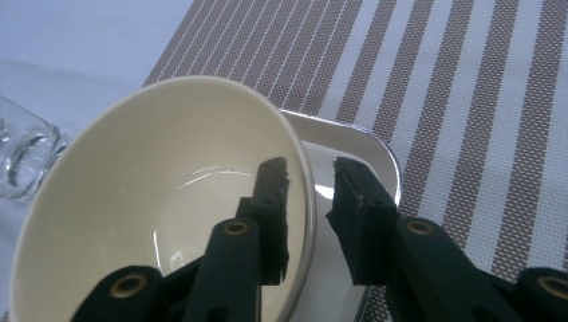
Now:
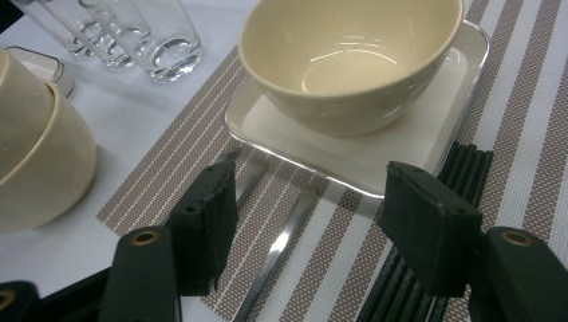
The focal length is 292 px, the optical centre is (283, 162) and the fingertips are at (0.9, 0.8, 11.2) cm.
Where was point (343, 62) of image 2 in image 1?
[210, 184]
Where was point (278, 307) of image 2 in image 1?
out of view
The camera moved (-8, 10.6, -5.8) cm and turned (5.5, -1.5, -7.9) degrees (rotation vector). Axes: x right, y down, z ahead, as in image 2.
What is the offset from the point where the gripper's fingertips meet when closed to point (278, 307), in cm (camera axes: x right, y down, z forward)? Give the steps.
In image 1: out of view, so can't triangulate
Estimated depth ≈ 15.9 cm
Right of the camera = (x - centre x) × depth / focal length = (278 - 283) × 15.9 / 292 = -0.3 cm
Down from the camera = (y - centre y) × depth / focal length = (307 - 162) × 15.9 / 292 = 7.9 cm
Offset = (right, down, depth) - fingertips = (-0.3, 7.9, 15.9) - (0.9, 0.8, 11.2) = (-1.2, 7.1, 4.7) cm
Between the fingers? no
